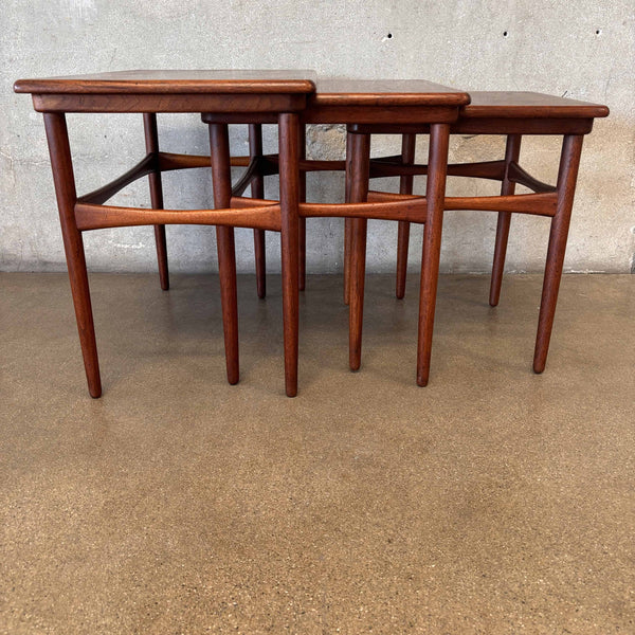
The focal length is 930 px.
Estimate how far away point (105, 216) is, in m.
1.47
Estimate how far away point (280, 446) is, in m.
1.43
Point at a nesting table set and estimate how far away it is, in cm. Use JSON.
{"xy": [290, 164], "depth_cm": 144.6}
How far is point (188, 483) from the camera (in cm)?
134.2
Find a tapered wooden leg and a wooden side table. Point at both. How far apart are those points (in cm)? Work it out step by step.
Tapered wooden leg: pixel (72, 241), depth ≈ 148.8 cm
Wooden side table: pixel (177, 100), depth ≈ 138.6 cm
Offset across the image ≈ 27.5 cm
Depth offset = 148.8 - 138.6 = 10.2 cm
Distance = √(offset across the image² + depth offset²) = √(27.5² + 10.2²) = 29.3 cm
